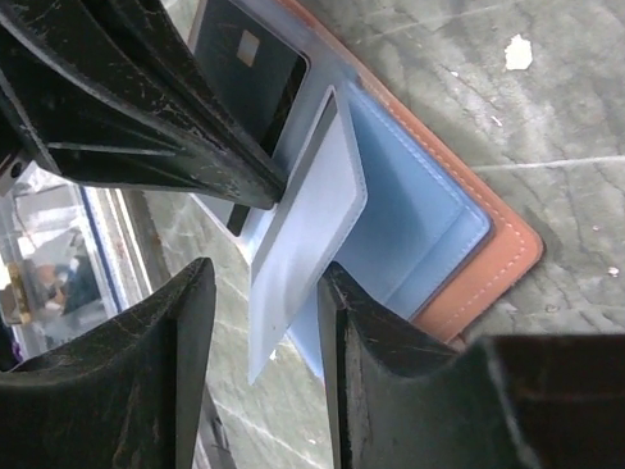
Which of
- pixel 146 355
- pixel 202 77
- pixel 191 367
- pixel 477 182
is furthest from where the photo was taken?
pixel 202 77

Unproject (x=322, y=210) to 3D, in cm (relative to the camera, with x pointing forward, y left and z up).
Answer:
(14.7, -0.3, 0.7)

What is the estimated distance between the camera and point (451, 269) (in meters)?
0.137

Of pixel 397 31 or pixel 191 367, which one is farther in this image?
pixel 397 31

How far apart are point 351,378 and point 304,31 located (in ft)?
0.396

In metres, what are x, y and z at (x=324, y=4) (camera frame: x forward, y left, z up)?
(0.162, -0.004, 0.076)

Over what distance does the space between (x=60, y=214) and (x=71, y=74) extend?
34.3 cm

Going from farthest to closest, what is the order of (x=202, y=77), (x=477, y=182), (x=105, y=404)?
1. (x=202, y=77)
2. (x=477, y=182)
3. (x=105, y=404)

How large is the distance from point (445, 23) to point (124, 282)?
0.282 m

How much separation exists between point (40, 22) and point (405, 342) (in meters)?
0.111

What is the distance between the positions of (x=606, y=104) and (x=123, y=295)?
0.318 meters

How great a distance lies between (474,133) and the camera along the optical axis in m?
0.135

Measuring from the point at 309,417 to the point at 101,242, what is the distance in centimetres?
22.3

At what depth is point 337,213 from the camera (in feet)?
0.446

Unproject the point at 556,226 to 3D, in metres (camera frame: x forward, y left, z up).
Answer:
(0.125, -0.059, 0.002)

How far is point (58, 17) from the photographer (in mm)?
119

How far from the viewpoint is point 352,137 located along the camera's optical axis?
0.460 feet

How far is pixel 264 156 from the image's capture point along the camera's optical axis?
0.579ft

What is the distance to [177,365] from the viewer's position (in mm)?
99

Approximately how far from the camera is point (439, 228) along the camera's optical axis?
0.137 meters

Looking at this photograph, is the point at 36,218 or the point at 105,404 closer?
the point at 105,404

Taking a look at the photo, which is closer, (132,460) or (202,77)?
(132,460)

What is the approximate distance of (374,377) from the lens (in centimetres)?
6.5
